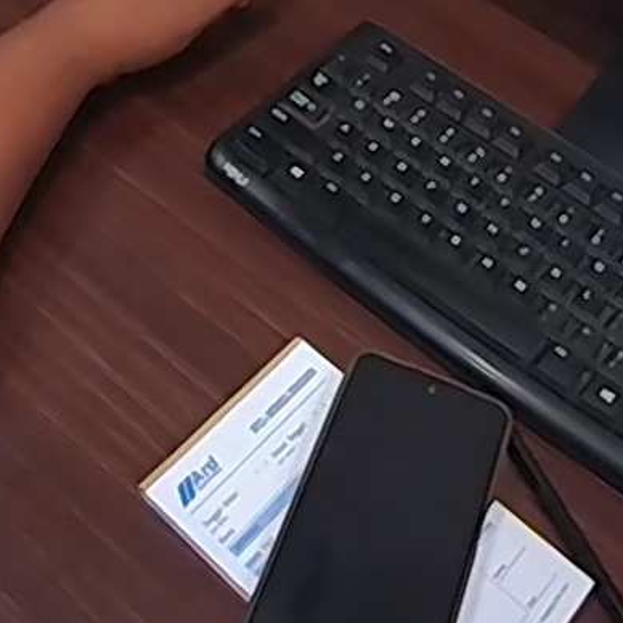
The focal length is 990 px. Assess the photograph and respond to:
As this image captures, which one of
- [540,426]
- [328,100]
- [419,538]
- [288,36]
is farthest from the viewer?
[288,36]

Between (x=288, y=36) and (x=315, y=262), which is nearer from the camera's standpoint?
(x=315, y=262)

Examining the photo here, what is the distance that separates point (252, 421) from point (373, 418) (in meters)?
0.054

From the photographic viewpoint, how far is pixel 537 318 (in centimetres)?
48.4

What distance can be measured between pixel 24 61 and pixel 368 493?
0.845 feet

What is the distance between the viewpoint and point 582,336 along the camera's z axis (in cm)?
48.1

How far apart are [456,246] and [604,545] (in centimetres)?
15.5

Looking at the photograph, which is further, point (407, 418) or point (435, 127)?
point (435, 127)

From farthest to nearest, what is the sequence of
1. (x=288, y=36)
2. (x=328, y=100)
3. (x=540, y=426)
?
1. (x=288, y=36)
2. (x=328, y=100)
3. (x=540, y=426)

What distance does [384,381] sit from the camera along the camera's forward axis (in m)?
0.450

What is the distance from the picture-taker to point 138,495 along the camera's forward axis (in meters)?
0.423

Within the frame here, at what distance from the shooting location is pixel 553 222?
516mm

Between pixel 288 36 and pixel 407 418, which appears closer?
pixel 407 418

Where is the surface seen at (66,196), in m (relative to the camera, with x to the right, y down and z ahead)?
(-0.125, -0.058, 0.495)

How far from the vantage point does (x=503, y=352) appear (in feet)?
1.557

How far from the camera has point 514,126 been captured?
1.790 ft

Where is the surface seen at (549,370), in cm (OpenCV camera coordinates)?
(11.1, 2.7, 47.1)

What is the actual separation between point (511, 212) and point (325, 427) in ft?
0.523

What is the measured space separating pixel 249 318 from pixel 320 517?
0.109m

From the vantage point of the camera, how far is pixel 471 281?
492 millimetres

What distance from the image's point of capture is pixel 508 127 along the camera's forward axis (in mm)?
546

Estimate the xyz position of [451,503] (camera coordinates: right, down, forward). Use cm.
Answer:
(5.8, 8.0, 42.3)

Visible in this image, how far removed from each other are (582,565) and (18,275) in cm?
28.7
